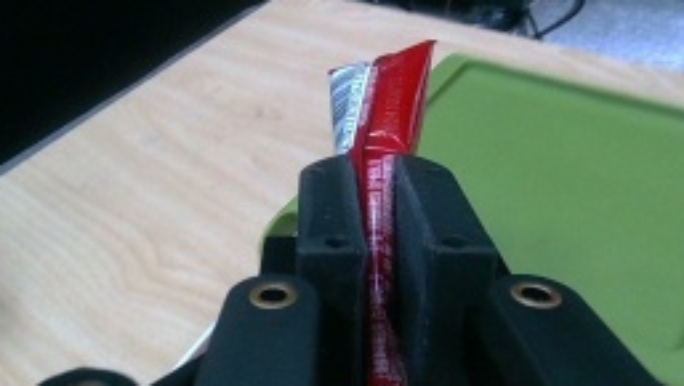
real distance the spot at pixel (541,379) to the spot at pixel (142,352): 30.9 cm
sensor-to-spot at pixel (613,243) distance: 18.6 cm
estimated depth of the spot at pixel (570,6): 169.1 cm
depth at the spot at pixel (161,150): 46.4 cm
